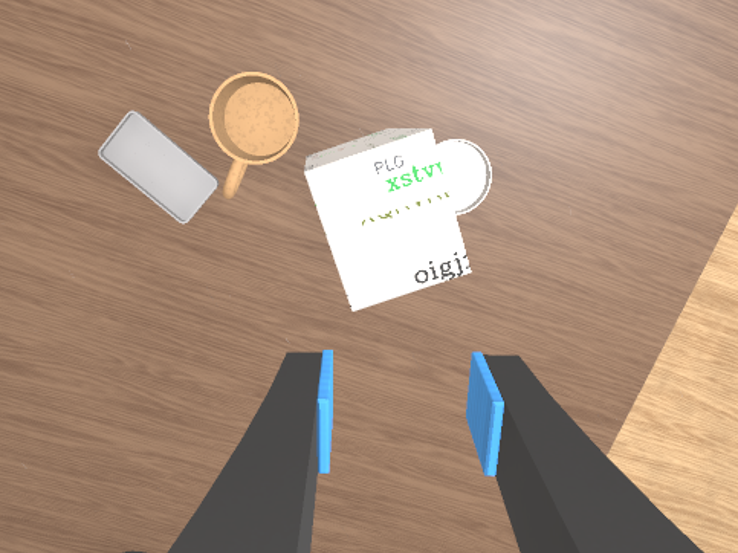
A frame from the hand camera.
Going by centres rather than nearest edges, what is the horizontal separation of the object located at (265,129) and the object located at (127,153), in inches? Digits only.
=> 4.0
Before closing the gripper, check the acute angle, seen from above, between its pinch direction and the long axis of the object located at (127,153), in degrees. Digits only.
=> 41
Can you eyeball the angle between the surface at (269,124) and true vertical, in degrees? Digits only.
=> 90
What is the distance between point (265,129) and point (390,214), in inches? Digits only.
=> 8.7
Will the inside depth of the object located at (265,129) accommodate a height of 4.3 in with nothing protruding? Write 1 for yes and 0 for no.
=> 0
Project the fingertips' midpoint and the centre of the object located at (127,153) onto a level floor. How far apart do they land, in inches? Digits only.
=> 6.2
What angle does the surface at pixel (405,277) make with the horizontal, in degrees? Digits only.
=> 0
